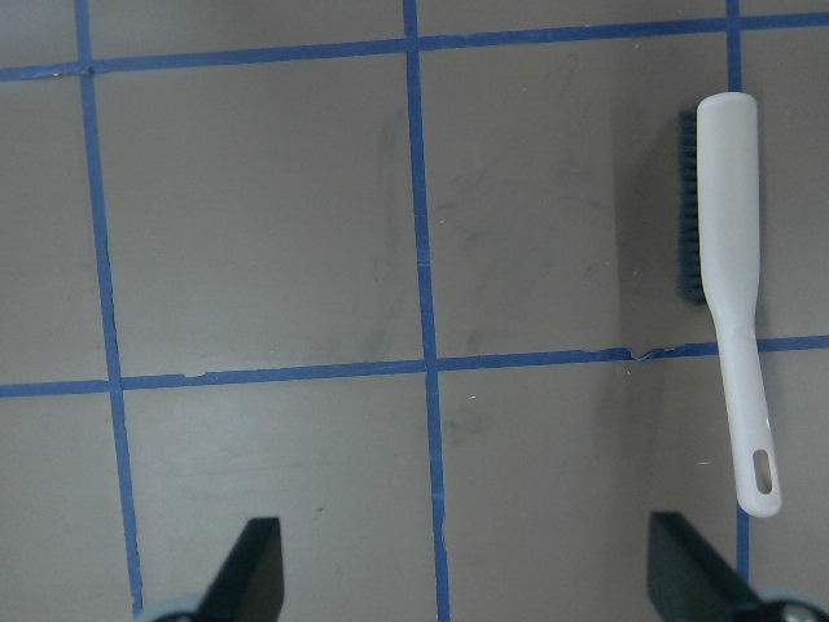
Right now, the brush handle @ column 727, row 115 is 0.352 m from the gripper tips.
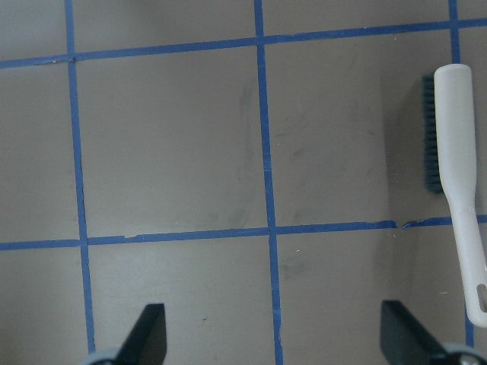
Right now, the brush handle @ column 453, row 95 is 0.341 m from the gripper tips.
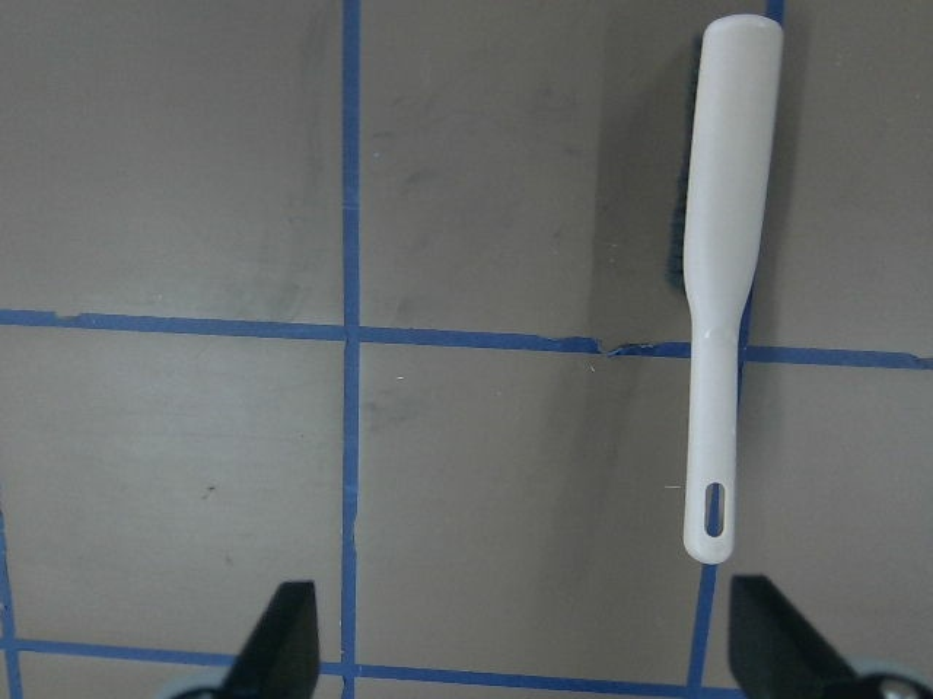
Right now, the brush handle @ column 739, row 58 is 0.289 m from the gripper tips.
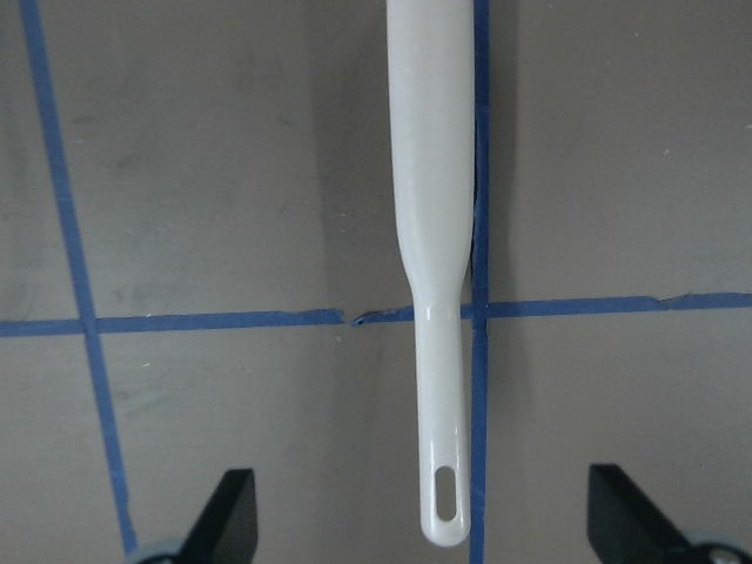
Right now, the brush handle @ column 431, row 96 is 0.169 m from the gripper tips.
